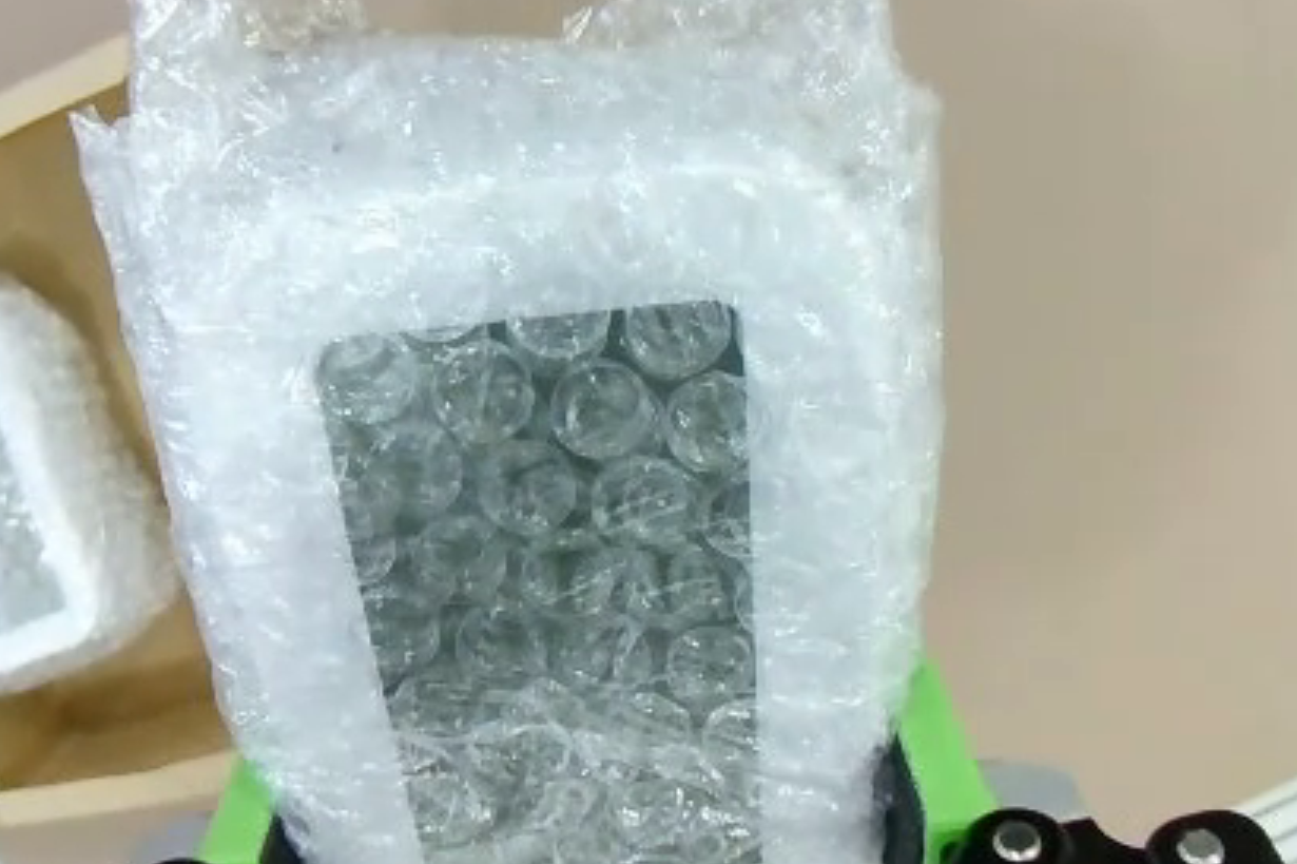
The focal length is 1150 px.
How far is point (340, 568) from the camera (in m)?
0.110
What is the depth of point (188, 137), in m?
0.101
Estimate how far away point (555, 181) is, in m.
0.099
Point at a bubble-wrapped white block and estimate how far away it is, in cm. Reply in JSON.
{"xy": [533, 346], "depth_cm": 10.3}
